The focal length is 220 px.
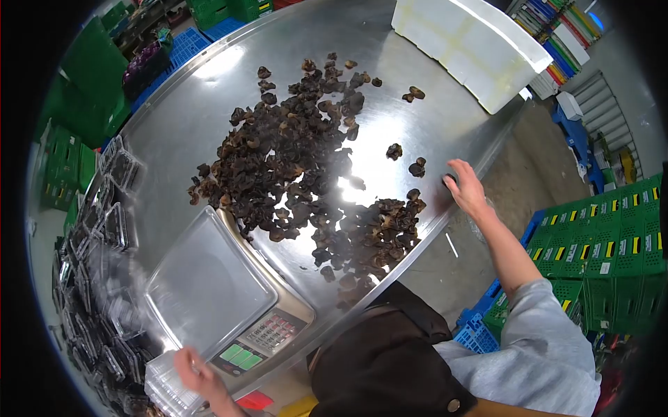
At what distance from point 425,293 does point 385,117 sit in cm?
132.0

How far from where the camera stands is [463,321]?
4.404 feet

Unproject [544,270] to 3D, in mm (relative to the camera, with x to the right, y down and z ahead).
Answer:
(1436, 447, 1070)

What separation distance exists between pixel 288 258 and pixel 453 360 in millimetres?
415

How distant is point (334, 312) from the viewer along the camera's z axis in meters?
0.48

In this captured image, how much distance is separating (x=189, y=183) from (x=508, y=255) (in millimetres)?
805

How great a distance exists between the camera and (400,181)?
0.55 meters

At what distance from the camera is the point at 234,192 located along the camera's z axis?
47.8 centimetres

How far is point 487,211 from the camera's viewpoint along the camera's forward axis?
0.40 meters

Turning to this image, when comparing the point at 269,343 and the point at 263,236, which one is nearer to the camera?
the point at 269,343

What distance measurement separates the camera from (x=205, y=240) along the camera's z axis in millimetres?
359

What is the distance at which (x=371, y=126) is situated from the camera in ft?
1.86

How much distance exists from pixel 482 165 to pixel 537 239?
5.619 feet

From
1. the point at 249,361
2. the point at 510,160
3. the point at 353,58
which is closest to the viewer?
the point at 249,361

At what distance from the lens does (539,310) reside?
6.62 inches

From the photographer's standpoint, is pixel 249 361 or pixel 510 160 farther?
pixel 510 160

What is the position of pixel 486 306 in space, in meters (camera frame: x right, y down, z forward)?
(1.088, 0.774, 1.360)

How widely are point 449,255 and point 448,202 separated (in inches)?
41.72

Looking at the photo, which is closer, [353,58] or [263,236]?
[263,236]

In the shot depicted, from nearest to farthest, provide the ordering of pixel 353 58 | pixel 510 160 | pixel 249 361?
pixel 249 361 < pixel 353 58 < pixel 510 160

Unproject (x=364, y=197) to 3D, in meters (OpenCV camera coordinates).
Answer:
(0.030, -0.031, 0.517)

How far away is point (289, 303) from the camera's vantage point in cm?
40.2

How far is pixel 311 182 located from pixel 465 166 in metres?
0.37
